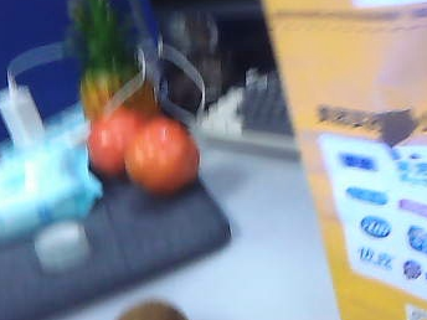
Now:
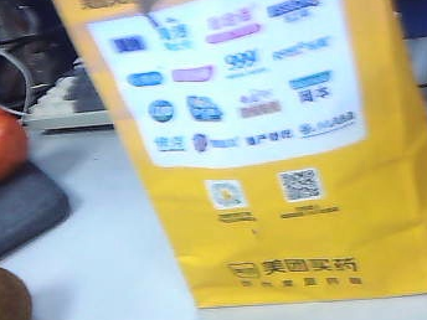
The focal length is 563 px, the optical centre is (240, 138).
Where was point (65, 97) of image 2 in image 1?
[235, 111]
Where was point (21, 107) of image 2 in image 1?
[193, 113]
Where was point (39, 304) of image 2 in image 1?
out of view
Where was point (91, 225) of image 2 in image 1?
[251, 264]
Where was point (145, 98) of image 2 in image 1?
[361, 211]
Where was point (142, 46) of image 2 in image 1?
[373, 168]
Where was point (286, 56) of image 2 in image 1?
out of view
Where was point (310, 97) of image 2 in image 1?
out of view
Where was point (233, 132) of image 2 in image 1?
out of view
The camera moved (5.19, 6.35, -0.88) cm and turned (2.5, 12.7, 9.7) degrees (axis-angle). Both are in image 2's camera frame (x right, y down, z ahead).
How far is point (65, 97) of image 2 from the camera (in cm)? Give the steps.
In image 1: (235, 111)
Lens distortion: small
Without the rotation = (235, 111) rotated by (-2.5, -12.7, -9.7) degrees = (106, 147)
Shift in y = 147 - 97 = 50 px
Pixels from centre = 147 - 138 = 9 px
Depth = (focal length * move down - pixels from centre * move ahead) / shift = (563 * 6.35 - 9 * (-0.88)) / 50 = (3575.05 - (-7.92)) / 50 = 3582.97 / 50 = 71.7 cm
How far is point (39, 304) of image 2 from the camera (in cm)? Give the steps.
In image 1: out of view, so can't triangulate
Depth by eye: about 41.8 cm
